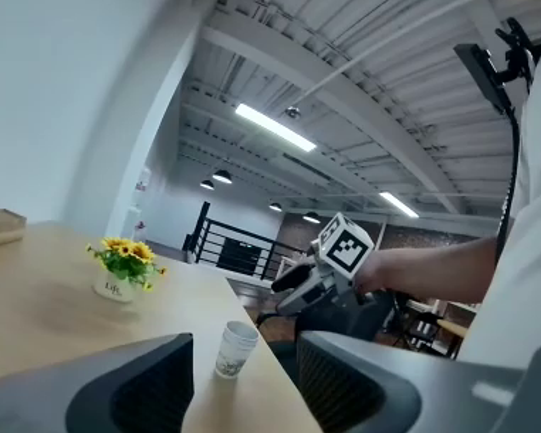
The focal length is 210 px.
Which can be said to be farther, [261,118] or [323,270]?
[261,118]

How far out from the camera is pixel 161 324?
456 millimetres

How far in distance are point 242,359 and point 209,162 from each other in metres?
4.561

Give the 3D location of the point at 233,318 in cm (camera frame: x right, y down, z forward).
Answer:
(-11.7, 34.3, 66.4)

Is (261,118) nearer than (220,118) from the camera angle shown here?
Yes

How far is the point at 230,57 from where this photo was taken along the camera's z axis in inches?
88.86

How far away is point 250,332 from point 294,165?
4569mm

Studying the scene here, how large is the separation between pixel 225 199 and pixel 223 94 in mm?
2216

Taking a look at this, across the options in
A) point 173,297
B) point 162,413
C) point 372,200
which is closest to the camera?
point 162,413

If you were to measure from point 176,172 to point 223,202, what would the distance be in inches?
47.69

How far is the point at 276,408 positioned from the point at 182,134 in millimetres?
4776

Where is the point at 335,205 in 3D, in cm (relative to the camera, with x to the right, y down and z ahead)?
(171.4, -29.9, 560.7)

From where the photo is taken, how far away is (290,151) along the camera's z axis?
419.4cm

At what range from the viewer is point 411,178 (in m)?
3.691

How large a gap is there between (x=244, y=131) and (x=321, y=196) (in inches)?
101.44

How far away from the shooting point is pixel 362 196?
17.417 feet

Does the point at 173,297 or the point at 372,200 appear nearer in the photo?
the point at 173,297

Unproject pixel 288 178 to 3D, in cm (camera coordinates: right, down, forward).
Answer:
(44.8, -91.3, 510.3)

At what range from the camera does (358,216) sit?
569.3cm

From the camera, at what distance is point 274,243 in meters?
4.570

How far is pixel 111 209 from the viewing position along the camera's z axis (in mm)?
1163

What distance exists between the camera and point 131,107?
1153 millimetres

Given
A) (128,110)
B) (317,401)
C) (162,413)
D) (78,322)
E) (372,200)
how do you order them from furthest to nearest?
(372,200) → (128,110) → (78,322) → (317,401) → (162,413)
